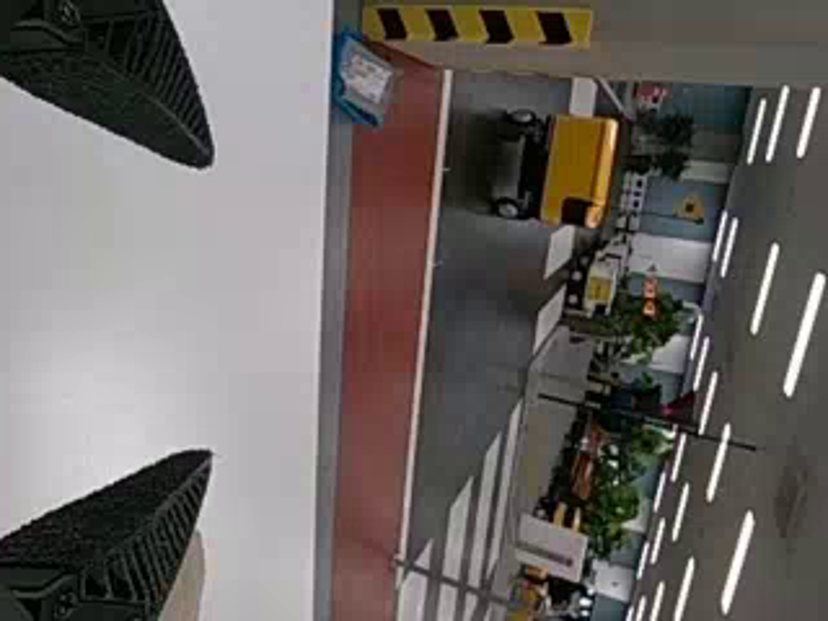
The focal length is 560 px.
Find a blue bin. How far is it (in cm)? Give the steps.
Pixel: (363, 78)
Edges: (360, 121), (366, 47)
Span in pixels = √((366 - 360)² + (121 - 47)²) = 74 px
Physical span ≈ 24.4 cm
Distance = focal length × physical span / span in pixels = 560 × 24.4 / 74 = 184.6 cm
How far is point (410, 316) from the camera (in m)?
3.076
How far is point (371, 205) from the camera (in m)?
2.422
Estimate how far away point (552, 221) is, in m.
3.908
